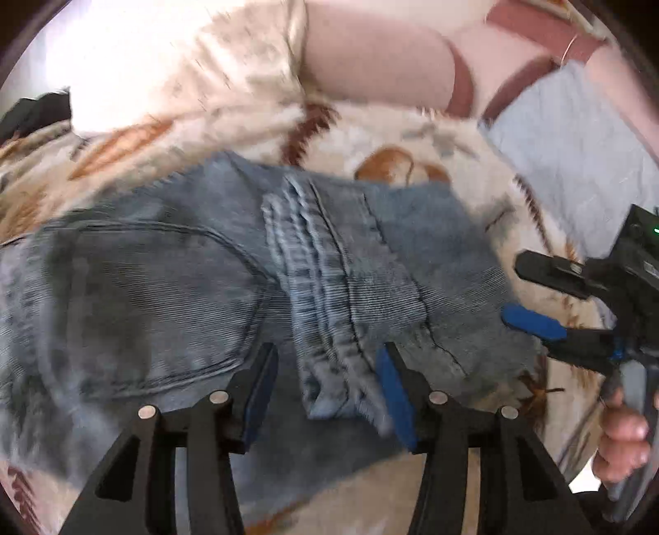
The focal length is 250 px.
Give a pixel on the faded blue denim pants, and its distance along the optical axis in cm.
214,288, 12.2 centimeters
Do you have the cream patterned blanket in sight? Write 1 for yes and 0 for no.
1
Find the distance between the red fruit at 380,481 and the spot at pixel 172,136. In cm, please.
no red fruit in view
